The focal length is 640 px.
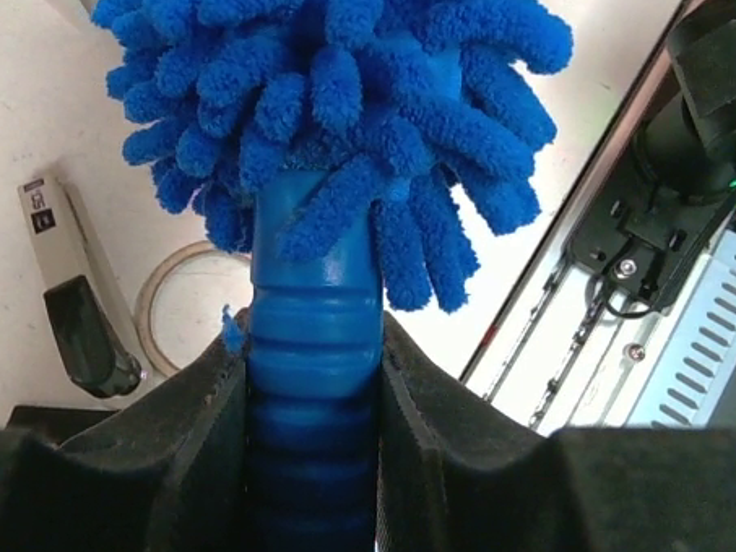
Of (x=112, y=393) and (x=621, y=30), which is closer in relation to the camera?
(x=112, y=393)

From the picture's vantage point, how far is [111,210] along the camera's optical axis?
0.41 m

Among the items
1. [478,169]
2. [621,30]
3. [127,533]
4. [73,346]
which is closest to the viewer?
[127,533]

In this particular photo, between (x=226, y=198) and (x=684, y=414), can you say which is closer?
(x=226, y=198)

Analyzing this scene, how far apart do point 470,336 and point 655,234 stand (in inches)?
5.11

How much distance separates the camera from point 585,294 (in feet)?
1.34

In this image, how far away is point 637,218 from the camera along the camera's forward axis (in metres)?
0.40

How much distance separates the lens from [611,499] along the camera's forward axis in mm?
34

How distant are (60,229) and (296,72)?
0.30 m

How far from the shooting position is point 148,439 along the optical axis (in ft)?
0.25

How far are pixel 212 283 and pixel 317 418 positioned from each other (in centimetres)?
30.1

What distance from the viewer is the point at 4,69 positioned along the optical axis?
42.8cm

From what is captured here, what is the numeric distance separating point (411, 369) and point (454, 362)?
29.3 cm

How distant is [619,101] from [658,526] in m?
0.46

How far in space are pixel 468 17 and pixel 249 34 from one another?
1.40 inches

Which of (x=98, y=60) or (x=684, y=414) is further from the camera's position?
(x=98, y=60)

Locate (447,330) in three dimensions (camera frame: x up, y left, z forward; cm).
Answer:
(-3.3, -4.8, 39.9)

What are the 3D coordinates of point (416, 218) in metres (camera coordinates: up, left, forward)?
(0.011, -0.009, 0.116)

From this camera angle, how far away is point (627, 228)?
402 mm

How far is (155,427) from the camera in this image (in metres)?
0.08

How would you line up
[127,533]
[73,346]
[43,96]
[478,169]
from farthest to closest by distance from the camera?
1. [43,96]
2. [73,346]
3. [478,169]
4. [127,533]

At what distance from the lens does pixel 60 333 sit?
0.33 metres

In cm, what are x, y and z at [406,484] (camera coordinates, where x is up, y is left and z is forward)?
(-2.5, -0.5, 7.9)
